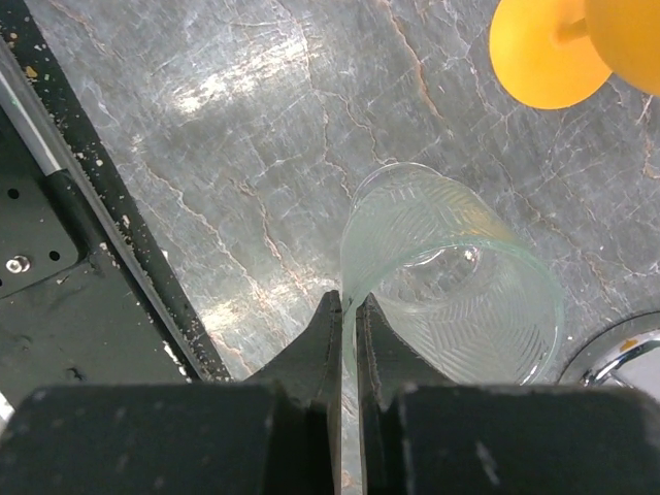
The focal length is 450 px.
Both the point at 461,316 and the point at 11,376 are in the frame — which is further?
the point at 11,376

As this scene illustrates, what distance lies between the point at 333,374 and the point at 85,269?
0.820 feet

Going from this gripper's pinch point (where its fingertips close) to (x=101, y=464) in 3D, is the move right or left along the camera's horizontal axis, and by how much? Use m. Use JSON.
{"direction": "left", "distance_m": 0.024}

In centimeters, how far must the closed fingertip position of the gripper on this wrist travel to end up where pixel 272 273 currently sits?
13.6

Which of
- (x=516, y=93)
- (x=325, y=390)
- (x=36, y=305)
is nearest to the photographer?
(x=325, y=390)

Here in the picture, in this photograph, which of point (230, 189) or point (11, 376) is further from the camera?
point (11, 376)

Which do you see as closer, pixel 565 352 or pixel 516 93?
pixel 516 93

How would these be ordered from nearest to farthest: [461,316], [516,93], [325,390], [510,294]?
[325,390] < [510,294] < [461,316] < [516,93]

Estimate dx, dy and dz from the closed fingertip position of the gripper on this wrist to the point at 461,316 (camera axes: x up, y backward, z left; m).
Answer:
(-0.010, -0.025, -0.045)

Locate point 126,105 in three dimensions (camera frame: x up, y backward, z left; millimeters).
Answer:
(79, -254, 113)

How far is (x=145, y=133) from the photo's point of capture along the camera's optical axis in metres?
0.257

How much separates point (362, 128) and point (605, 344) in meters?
0.208

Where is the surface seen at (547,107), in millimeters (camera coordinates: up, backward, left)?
(79, -244, -123)

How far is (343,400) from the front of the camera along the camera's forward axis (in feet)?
0.290

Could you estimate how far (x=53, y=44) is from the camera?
0.808 ft

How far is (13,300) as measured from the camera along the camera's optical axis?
28.3 cm

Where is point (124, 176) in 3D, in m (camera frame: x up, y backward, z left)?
(0.041, -0.264, 0.119)

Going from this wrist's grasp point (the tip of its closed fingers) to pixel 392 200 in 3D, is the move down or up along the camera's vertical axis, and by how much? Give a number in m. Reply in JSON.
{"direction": "up", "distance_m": 0.034}

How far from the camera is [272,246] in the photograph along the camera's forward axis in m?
0.273

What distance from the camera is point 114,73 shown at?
249mm

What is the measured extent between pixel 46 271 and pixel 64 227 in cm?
3.1

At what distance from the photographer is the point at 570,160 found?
253mm

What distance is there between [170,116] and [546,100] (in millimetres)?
211

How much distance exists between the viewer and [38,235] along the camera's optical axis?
0.873 ft

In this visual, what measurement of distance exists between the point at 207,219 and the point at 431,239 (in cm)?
18.0

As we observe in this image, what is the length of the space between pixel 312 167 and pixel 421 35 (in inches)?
3.66

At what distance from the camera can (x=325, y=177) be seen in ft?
0.855
